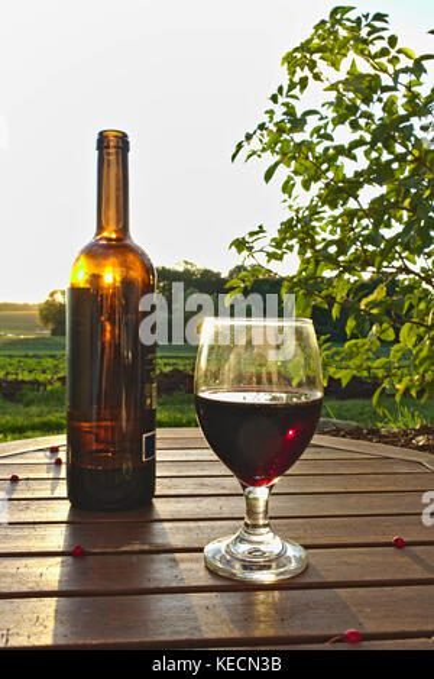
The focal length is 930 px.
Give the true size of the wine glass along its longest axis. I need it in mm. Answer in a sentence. Tip to tip, the wine glass measures about 171 millimeters.
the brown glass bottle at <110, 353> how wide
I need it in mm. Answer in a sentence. To fit around the brown glass bottle at <110, 353>, the fingers should spread 66 millimeters.
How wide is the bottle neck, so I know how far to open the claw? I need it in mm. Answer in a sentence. The bottle neck measures 23 millimeters across.
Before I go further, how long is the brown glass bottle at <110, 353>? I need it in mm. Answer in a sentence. The span of the brown glass bottle at <110, 353> along its longest direction is 286 millimeters.
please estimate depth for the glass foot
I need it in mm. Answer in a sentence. The depth at the glass foot is 602 millimeters.
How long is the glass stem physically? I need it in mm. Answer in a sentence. The object referred to as the glass stem is roughly 36 millimeters long.
